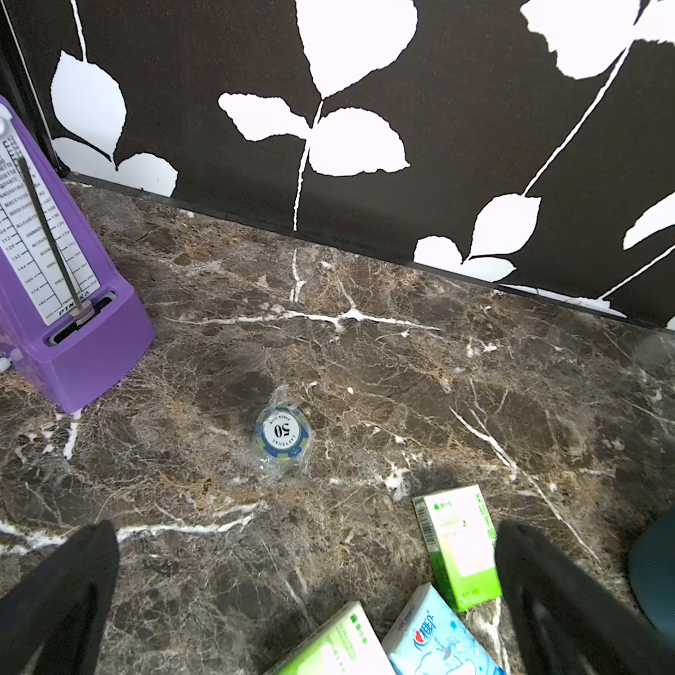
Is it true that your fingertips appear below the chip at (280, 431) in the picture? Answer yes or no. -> Yes.
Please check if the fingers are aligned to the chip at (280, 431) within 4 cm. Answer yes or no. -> No
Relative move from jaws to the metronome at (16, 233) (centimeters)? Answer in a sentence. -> It needs 16.7 cm to the left, 3.6 cm up and 15.0 cm forward.
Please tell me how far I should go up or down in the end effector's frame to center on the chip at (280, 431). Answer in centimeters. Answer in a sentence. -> The TCP, moving up or down in the end effector's frame to center on the chip at (280, 431), needs to go 10.1 cm down.
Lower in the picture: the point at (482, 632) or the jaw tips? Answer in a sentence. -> In the picture, the point at (482, 632) appears lower than the jaw tips.
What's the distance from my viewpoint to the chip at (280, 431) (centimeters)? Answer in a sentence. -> The camera is 27.8 cm from the chip at (280, 431).
